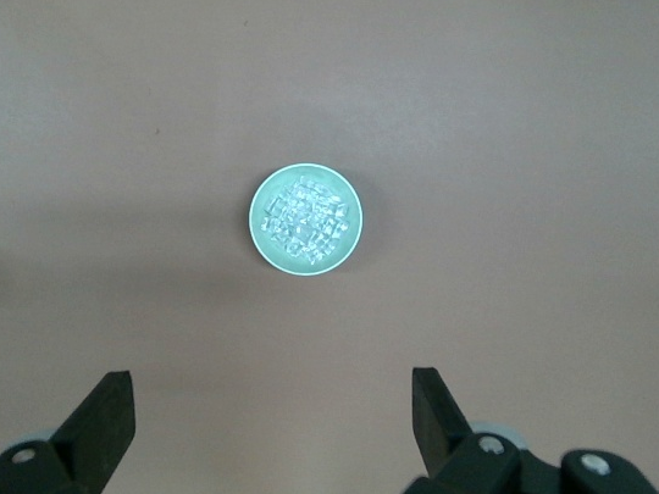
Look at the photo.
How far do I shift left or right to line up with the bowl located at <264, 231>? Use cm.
left by 4 centimeters
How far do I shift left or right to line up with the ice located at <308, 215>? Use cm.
right by 2 centimeters
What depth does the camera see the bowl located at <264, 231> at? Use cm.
about 59 centimeters
